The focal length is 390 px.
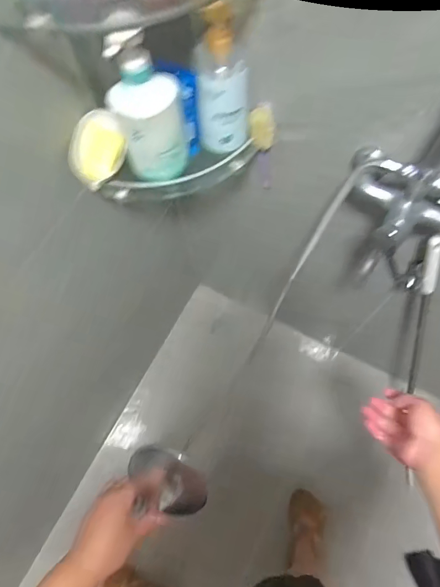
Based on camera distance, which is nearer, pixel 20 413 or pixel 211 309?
pixel 20 413

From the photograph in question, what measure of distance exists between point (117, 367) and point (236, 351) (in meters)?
0.49

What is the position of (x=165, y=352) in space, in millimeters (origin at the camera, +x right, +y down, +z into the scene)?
(-210, 228, 1523)

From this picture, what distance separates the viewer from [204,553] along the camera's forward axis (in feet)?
4.51

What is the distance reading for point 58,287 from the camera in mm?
749

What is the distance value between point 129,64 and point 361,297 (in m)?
1.15

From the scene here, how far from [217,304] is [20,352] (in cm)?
92.4

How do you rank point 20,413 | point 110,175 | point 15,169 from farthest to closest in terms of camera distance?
point 20,413, point 110,175, point 15,169

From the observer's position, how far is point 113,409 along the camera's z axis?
4.526 feet

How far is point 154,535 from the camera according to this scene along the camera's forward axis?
136.4cm

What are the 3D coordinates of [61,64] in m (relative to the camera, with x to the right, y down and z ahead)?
(-0.219, -0.316, 0.546)

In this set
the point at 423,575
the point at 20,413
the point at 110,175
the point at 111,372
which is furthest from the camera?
the point at 111,372

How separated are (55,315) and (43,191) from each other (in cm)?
25.8

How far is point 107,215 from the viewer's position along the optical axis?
2.658ft

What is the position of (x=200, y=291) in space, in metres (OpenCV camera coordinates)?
(-0.076, -0.008, 1.579)

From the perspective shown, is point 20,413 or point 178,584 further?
point 178,584

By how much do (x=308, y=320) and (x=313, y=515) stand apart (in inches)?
26.48

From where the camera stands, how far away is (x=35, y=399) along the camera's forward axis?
0.86 m

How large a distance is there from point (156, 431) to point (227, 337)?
445 mm

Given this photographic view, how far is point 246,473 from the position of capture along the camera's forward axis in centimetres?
147.1

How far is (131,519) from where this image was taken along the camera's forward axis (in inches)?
18.73

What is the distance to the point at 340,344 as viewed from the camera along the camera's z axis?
1.50 m

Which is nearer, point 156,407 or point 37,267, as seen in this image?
point 37,267
